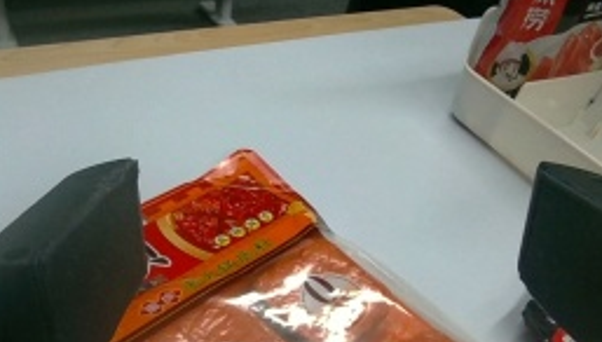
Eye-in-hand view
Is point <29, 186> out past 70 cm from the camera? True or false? False.
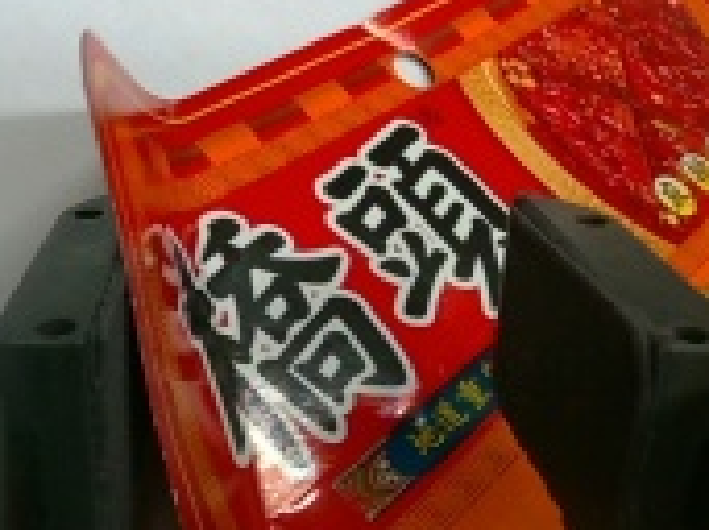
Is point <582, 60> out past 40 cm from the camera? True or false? False.
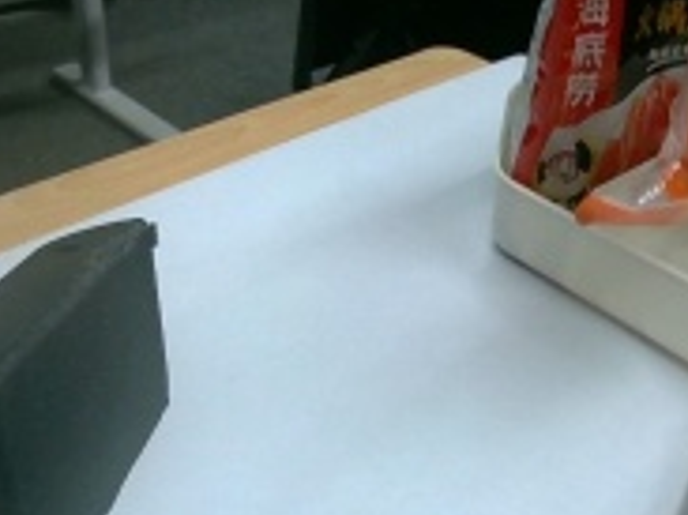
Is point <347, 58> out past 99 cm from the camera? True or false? True.
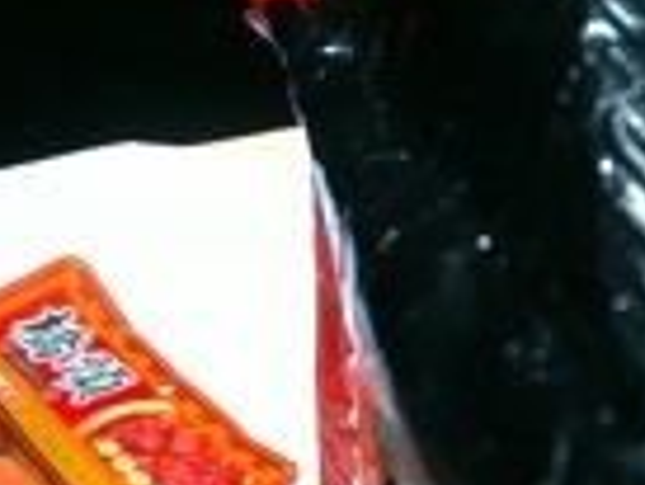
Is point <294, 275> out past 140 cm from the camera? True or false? False.
